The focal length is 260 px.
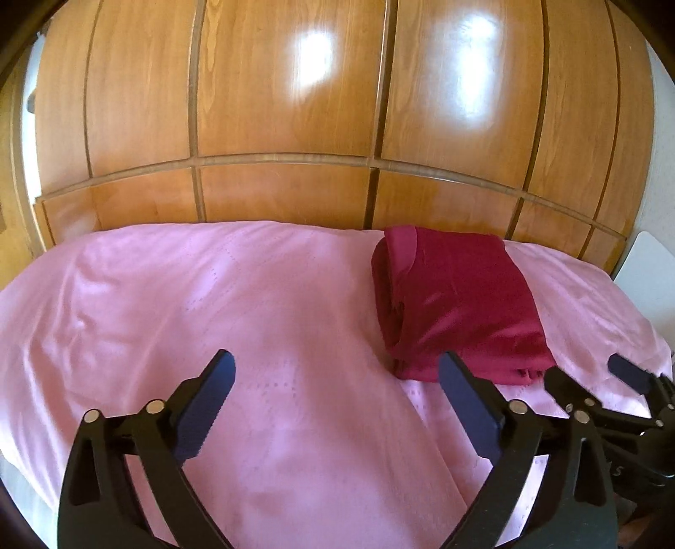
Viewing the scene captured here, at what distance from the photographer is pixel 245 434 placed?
0.177 m

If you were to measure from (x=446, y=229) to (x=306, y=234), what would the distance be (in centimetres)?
34.4

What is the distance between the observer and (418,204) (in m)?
0.548

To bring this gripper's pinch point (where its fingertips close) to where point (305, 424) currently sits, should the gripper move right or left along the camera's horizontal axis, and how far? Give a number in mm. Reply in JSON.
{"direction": "left", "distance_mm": 27}

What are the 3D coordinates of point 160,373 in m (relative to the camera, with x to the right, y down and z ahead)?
(-0.179, 0.097, 0.207)

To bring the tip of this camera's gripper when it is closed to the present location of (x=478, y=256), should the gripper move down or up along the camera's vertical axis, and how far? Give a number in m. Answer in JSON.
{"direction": "up", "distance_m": 0.065}

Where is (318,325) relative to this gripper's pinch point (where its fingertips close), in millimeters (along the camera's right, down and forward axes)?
(-20, 20, 163)

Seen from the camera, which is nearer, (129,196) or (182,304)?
(182,304)

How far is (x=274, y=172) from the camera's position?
500 mm

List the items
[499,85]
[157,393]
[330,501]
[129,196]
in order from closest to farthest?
[330,501], [157,393], [499,85], [129,196]

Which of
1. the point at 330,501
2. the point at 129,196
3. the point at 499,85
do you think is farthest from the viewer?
the point at 129,196

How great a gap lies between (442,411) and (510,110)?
0.604 meters

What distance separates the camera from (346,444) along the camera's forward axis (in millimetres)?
182

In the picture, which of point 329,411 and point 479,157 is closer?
point 329,411

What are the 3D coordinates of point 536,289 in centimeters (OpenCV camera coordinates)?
(38.9, 2.4, 39.5)

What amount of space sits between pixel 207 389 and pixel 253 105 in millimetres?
515

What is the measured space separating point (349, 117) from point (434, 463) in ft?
1.780

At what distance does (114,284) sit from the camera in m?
0.303

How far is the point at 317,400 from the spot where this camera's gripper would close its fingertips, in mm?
116

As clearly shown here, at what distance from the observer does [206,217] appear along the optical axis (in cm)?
54.8

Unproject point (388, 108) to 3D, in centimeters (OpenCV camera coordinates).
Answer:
(10.1, -32.9, 42.4)

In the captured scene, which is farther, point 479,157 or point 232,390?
point 479,157

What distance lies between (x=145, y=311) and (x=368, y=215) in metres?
0.474

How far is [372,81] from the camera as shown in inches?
15.30

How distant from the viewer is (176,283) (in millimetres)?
323

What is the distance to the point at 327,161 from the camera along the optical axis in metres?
0.494

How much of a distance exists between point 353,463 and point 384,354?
4.80 inches
